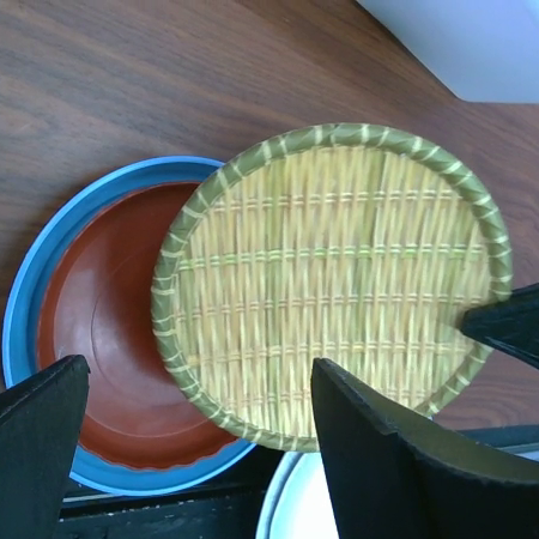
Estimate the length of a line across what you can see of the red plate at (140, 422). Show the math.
Actual span ≈ 15.2 cm
Edge pixels: (108, 208), (145, 468)
Span in the image = √((145 − 108)² + (468 − 208)²) = 263 px
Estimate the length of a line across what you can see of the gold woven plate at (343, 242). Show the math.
Actual span ≈ 17.1 cm
Edge pixels: (157, 335), (505, 229)
Span in the image = √((505 − 157)² + (335 − 229)²) = 364 px
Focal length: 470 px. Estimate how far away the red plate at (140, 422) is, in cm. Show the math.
Distance from the camera = focal length × actual span ÷ span in the image = 470 × 15.2 ÷ 263 = 27.2 cm
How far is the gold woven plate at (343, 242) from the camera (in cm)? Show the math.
Distance from the camera = focal length × actual span ÷ span in the image = 470 × 17.1 ÷ 364 = 22.1 cm
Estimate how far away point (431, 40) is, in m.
0.33
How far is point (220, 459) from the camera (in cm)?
29.7
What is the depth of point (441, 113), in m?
0.40
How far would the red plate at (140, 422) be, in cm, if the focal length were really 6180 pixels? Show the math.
Distance from the camera = focal length × actual span ÷ span in the image = 6180 × 15.2 ÷ 263 = 357.2 cm
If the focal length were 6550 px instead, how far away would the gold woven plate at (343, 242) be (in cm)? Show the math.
Distance from the camera = focal length × actual span ÷ span in the image = 6550 × 17.1 ÷ 364 = 307.7 cm
